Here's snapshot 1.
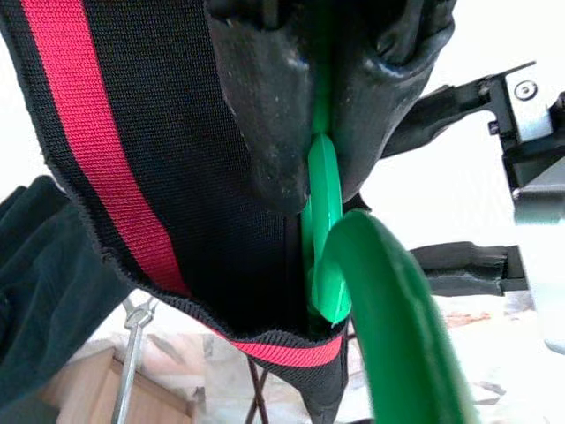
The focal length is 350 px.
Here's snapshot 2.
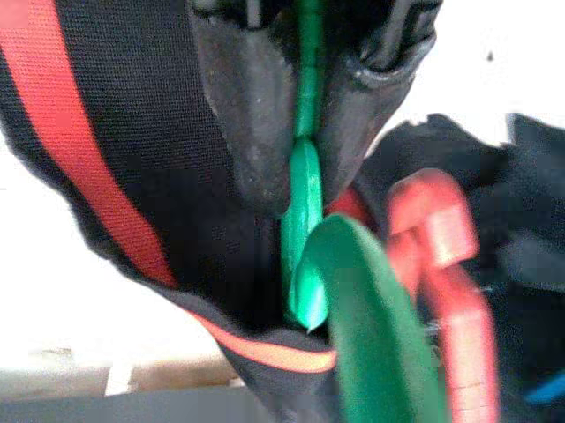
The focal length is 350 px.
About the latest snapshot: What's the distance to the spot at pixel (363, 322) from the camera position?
The spot at pixel (363, 322) sits about 4.0 cm away.
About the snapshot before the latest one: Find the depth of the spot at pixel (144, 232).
Roughly 9.8 cm.
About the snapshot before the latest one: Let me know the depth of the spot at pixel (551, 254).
9.4 cm.
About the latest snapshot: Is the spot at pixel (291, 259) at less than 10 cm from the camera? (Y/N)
Y.
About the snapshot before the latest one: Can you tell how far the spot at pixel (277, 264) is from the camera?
10.9 cm or so.
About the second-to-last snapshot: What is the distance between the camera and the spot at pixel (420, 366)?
3.9 cm, roughly.
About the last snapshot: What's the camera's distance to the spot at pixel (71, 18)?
I'd estimate 8.4 cm.
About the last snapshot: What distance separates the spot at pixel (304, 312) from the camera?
It's about 7.6 cm away.
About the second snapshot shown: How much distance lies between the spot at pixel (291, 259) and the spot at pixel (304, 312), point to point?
Approximately 1.2 cm.
